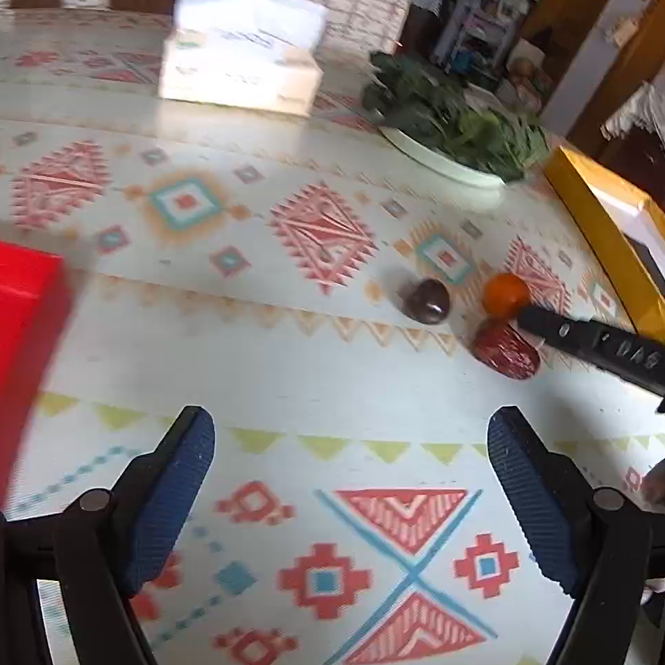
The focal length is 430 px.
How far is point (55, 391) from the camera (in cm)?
15.1
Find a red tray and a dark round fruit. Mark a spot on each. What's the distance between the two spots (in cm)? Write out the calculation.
Red tray: pixel (0, 284), depth ≈ 16.1 cm
Dark round fruit: pixel (428, 302), depth ≈ 23.9 cm
Difference across the image ≈ 22.0 cm
Depth difference = 23.9 - 16.1 = 7.8 cm
Total distance = √(difference across the image² + depth difference²) = √(22.0² + 7.8²) = 23.3 cm
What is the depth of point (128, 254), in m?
0.212
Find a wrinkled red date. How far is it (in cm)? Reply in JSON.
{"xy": [498, 343], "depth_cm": 24.0}
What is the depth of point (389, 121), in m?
0.375
